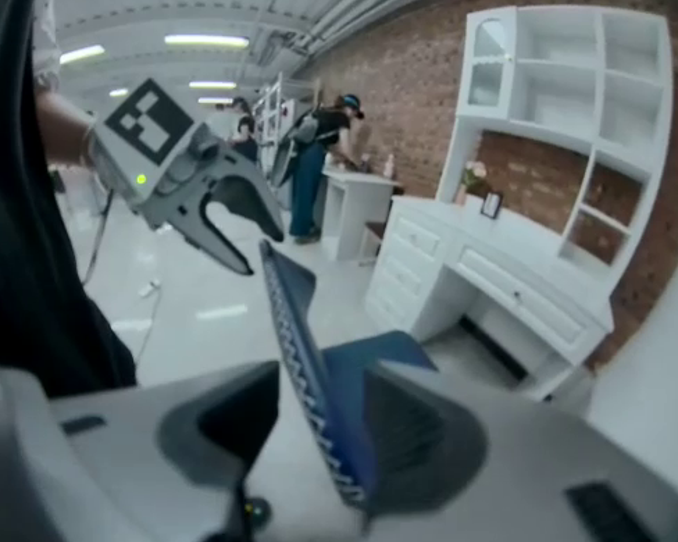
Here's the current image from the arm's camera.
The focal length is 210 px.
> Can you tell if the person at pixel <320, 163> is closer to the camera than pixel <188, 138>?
nope
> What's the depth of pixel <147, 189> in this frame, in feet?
around 0.3 feet
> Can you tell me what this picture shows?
A wide-angle view from a gripper holding a dark blue item with a zigzag edge, with another gripper nearby, in a bright room with white desks, a brick wall and people in the background.
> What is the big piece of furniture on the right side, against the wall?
It is a white desk with drawers and a tall hutch of shelves on top.
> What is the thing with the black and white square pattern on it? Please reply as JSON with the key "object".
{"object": "hand-held gripper"}
